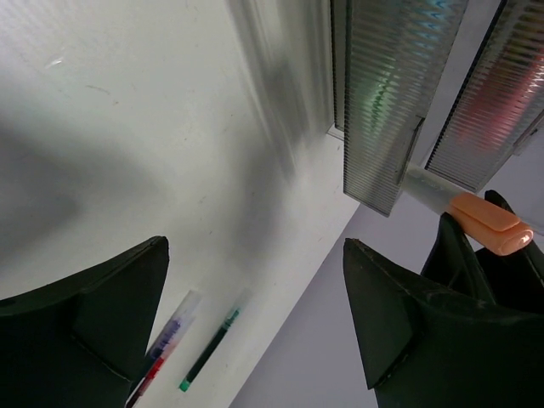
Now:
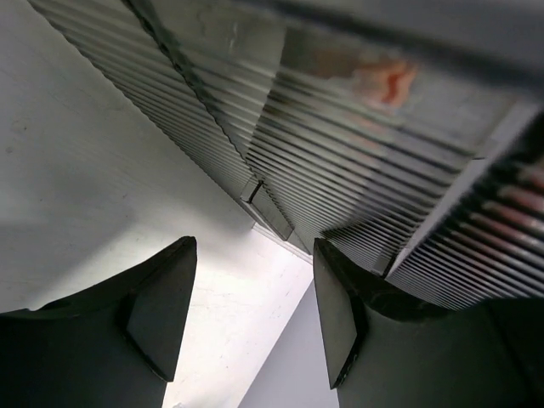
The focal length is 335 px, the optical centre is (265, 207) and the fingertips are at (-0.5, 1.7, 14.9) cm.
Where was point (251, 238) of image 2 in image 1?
[320, 147]
